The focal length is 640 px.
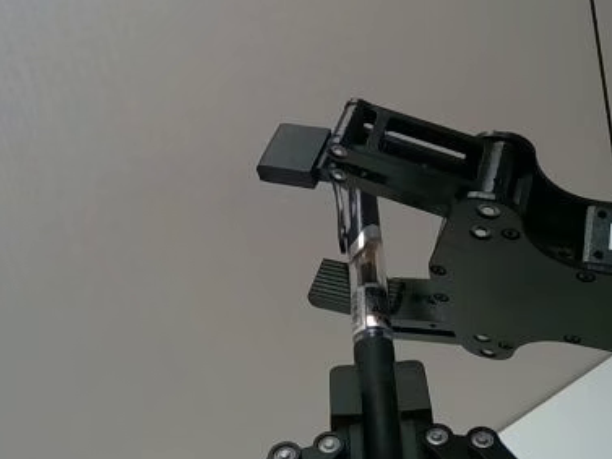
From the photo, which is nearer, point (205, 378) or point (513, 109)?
point (205, 378)

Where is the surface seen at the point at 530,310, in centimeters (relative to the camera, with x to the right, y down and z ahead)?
(6.7, 2.4, 18.9)

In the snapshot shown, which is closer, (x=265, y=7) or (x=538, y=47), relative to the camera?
(x=265, y=7)

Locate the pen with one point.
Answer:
(367, 326)

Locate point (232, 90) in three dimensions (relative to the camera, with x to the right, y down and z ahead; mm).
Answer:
(-39, -75, 342)

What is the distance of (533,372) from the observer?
477 millimetres

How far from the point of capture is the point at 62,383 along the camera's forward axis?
0.33 metres

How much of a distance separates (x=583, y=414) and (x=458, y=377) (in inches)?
4.01

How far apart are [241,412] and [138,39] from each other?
0.686 ft

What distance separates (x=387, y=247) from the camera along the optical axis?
0.40 meters

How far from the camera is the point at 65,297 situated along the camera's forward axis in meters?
0.32

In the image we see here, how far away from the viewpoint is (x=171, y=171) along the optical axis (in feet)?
1.10

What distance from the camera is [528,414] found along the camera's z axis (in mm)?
473

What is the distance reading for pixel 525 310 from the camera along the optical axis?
0.19 m

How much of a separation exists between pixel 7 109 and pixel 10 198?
4.1cm

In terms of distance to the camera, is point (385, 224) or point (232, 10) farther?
point (385, 224)

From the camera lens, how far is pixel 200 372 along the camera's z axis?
358 mm

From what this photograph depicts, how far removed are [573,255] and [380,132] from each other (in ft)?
0.20
